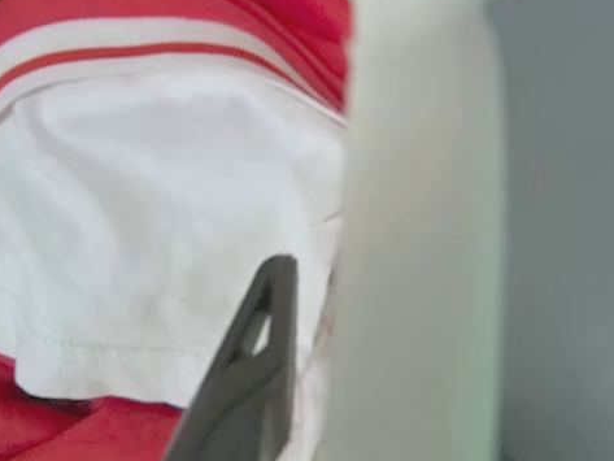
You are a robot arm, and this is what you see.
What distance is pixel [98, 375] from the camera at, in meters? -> 0.171 meters
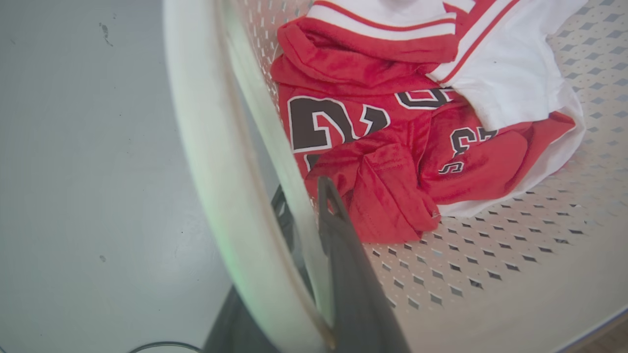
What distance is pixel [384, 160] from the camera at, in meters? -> 0.221 meters
